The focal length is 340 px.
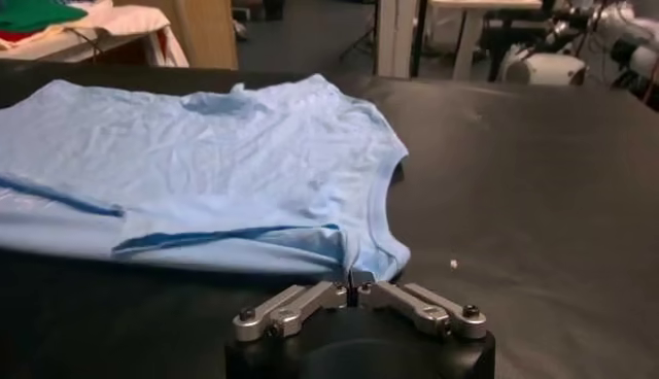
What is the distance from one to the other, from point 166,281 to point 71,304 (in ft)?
0.213

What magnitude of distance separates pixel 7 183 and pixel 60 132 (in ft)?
0.447

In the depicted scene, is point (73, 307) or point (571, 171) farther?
point (571, 171)

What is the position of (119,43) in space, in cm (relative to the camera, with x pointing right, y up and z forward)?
(-63.2, 45.2, 100.0)

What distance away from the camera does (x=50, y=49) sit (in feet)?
2.617

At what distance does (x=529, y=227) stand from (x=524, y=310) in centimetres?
9.2

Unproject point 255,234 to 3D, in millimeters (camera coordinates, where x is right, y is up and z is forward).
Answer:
(-57, -29, 255)

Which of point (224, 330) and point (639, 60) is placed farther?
point (639, 60)

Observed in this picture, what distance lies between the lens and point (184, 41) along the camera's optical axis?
212.6 centimetres

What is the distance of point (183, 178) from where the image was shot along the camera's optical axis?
0.342 meters

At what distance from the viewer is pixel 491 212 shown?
12.29 inches

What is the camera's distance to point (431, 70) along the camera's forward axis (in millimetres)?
2953

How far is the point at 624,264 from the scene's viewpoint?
264 mm

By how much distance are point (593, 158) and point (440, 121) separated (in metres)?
0.178

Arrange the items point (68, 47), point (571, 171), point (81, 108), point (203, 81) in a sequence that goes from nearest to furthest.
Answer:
point (571, 171) < point (81, 108) < point (203, 81) < point (68, 47)

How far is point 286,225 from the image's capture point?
0.847ft

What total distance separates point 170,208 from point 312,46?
12.040 ft

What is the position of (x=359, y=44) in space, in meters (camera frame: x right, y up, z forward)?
(0.299, 1.594, 3.579)

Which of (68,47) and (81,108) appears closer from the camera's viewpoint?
(81,108)

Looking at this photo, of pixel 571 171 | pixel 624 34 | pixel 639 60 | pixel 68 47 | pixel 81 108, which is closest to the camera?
pixel 571 171

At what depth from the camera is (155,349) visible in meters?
0.214

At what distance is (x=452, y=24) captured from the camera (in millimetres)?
3194

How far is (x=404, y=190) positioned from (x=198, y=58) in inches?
105.30
